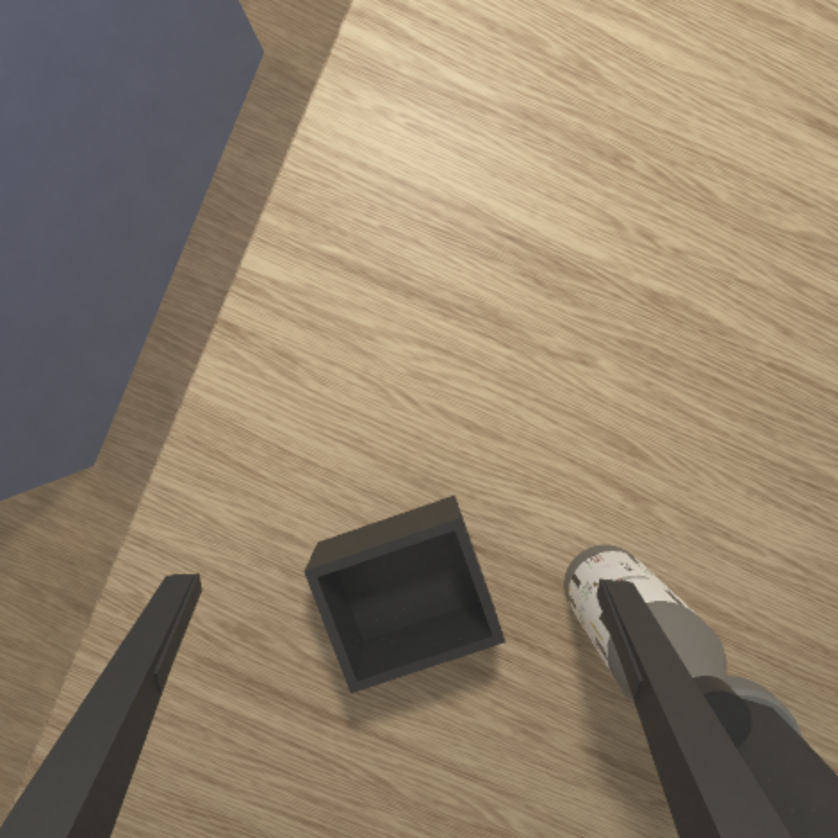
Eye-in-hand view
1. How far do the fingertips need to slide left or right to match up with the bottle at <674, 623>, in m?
0.138 m right
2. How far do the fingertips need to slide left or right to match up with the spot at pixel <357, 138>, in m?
0.030 m left
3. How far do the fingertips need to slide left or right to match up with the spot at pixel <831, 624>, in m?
0.300 m right
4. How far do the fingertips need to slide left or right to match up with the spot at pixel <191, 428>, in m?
0.145 m left
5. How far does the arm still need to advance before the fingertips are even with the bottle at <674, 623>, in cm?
12.3 cm
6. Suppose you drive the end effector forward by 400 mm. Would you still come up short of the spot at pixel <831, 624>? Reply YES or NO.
NO
